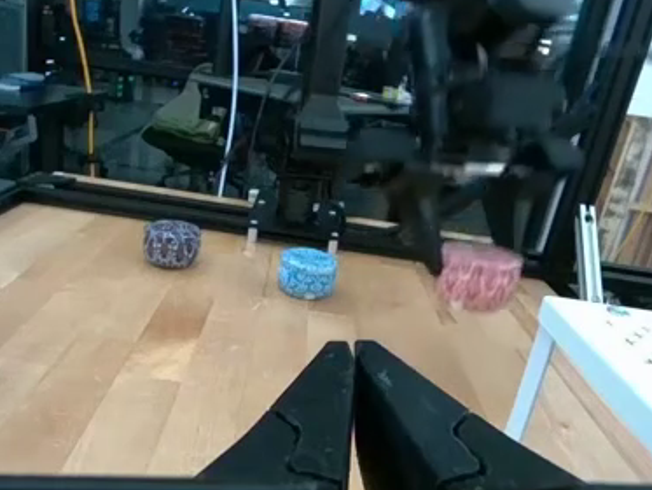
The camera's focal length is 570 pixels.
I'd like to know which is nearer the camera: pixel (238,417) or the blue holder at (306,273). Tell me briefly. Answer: I'd say pixel (238,417).
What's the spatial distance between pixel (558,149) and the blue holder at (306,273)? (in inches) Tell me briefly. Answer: About 10.5 in apart.
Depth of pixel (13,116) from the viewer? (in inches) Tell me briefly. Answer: It's roughly 77.2 in from the lens.
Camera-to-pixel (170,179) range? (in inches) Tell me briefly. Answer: The camera is 134.6 in from pixel (170,179).
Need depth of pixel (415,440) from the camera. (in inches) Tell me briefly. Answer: The camera is 2.6 in from pixel (415,440).
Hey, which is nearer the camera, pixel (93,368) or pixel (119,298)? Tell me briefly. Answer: Pixel (93,368) is nearer.
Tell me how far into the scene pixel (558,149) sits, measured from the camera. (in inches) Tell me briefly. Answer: It's 17.3 in away.
